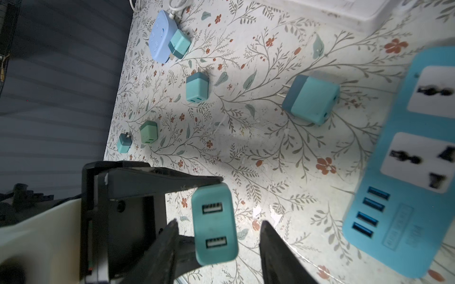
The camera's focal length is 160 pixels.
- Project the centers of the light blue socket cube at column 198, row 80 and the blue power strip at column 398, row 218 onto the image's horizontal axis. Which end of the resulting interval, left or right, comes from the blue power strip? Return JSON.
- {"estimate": "right"}
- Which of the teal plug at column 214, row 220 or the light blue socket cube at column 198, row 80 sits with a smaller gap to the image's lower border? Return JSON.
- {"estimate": "the teal plug"}
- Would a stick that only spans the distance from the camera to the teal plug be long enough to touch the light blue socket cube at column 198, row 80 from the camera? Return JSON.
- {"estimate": "no"}
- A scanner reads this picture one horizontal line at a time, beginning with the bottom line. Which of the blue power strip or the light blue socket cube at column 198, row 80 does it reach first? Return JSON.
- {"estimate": "the blue power strip"}
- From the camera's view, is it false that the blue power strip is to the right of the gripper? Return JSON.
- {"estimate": "no"}
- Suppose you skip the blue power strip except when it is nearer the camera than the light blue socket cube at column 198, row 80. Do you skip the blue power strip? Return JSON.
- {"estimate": "no"}
